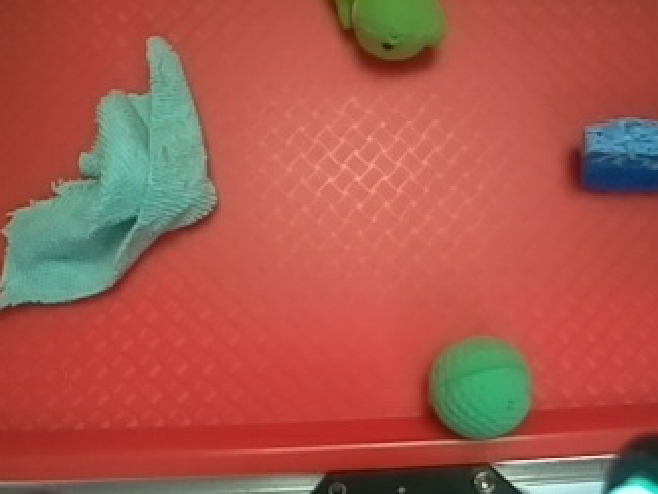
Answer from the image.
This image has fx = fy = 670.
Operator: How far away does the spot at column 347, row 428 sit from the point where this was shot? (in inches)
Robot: 10.9 in
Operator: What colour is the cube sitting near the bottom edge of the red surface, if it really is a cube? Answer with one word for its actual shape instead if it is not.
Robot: Ball
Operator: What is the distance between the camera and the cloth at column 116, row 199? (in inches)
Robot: 10.7 in
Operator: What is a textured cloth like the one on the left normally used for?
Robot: It is normally used for wiping or drying surfaces.
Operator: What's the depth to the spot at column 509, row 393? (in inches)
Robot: 10.1 in
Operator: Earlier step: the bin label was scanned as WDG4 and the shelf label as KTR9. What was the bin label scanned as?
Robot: It was WDG4
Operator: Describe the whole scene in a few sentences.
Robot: Several items are spread out on a red surface with a woven-looking raised pattern. A crumpled cloth lies on the left, a round ball sits near the bottom edge, and a blue block-like item is at the right. Part of a green object shows at the top, and a metallic strip with a dark fitting runs along the bottom.
